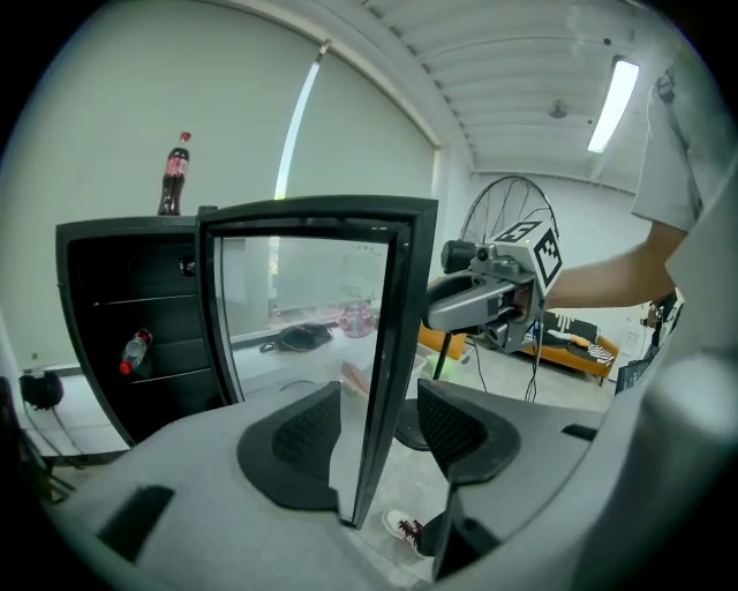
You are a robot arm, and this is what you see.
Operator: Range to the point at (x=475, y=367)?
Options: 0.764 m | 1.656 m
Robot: 1.656 m
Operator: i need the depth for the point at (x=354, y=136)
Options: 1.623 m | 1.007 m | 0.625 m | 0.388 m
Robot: 1.007 m
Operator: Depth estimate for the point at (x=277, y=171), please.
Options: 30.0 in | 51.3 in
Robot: 30.0 in
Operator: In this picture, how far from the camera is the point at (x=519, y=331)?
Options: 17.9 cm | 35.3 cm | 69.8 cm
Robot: 17.9 cm
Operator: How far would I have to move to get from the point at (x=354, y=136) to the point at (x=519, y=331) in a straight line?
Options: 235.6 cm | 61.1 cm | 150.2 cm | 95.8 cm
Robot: 150.2 cm
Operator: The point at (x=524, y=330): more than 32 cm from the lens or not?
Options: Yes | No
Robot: No
